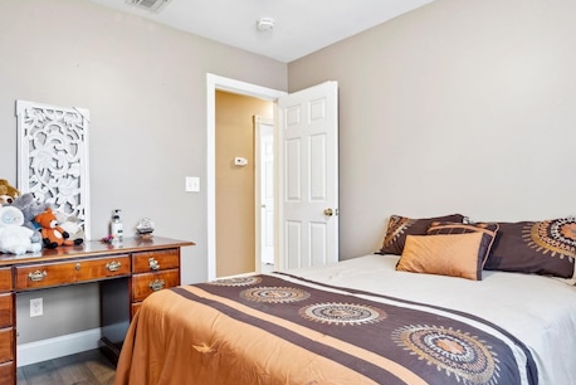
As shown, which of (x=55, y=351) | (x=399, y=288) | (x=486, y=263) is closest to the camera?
(x=399, y=288)

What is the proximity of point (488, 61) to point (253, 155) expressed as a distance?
2858 millimetres

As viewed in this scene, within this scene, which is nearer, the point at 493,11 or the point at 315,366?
the point at 315,366

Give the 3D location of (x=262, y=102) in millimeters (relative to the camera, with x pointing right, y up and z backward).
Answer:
(-322, 1125, -4893)

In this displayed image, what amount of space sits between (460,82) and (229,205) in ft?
9.26

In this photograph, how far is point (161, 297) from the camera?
1706mm

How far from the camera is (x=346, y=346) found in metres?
1.09

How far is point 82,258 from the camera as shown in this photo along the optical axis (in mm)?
2194

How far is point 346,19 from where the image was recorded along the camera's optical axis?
3.11 m

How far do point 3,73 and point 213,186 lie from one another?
5.33 ft

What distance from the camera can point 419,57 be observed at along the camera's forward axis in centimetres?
295

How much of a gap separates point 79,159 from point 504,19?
2.97 metres

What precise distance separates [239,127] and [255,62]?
1044 mm

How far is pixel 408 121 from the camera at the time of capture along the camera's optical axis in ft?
9.91

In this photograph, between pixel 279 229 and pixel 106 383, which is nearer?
pixel 106 383

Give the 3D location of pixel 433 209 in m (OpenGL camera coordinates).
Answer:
(1.07, -0.13, -2.83)

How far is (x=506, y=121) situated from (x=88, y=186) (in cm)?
285

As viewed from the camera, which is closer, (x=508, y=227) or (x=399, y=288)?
(x=399, y=288)

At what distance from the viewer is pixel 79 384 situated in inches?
88.5

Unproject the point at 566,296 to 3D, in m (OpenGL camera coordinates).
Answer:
(1.24, -0.46, -1.69)

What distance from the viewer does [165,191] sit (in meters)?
3.14

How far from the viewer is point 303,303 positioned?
5.07 feet

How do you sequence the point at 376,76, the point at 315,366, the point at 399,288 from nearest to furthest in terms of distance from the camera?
the point at 315,366 → the point at 399,288 → the point at 376,76
